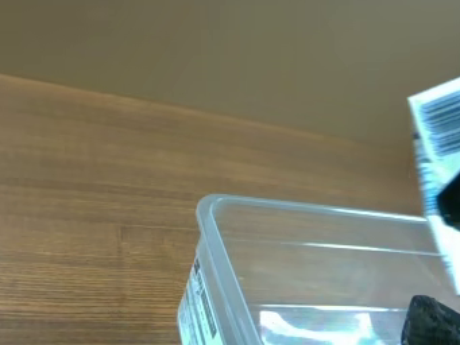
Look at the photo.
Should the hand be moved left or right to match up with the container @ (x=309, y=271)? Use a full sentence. The container @ (x=309, y=271) lies to the gripper's right.
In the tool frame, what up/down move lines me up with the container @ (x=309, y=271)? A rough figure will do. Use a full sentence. In the gripper's frame, the vertical correction needed to align with the container @ (x=309, y=271) is 6 inches down.
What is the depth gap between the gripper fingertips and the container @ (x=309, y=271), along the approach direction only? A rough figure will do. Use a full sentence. Along the gripper's pointing direction, the container @ (x=309, y=271) lies ahead of the fingertips by 8 inches.
